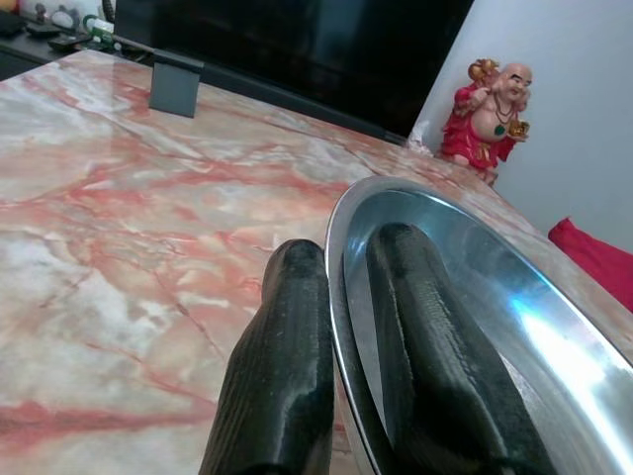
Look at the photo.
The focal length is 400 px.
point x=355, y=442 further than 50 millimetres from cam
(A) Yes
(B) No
(A)
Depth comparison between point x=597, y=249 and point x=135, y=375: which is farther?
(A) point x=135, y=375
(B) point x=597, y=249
(B)
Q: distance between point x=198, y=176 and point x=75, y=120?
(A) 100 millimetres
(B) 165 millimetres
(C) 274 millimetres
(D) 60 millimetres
(B)
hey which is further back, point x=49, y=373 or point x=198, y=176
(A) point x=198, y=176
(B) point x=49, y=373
(A)
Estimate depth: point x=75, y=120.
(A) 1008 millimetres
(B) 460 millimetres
(B)
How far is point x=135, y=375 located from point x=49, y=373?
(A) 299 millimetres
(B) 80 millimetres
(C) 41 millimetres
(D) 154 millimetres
(C)
